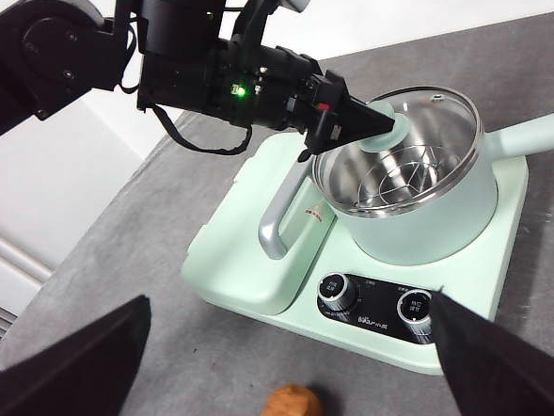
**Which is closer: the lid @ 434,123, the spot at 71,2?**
The spot at 71,2

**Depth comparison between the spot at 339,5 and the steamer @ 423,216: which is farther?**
The spot at 339,5

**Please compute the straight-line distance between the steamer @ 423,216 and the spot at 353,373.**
About 18.1 cm

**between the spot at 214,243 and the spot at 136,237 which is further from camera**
The spot at 136,237

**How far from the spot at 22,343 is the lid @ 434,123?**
About 78.9 cm

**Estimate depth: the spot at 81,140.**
About 155.1 cm

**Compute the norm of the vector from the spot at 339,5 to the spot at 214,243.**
About 51.2 cm

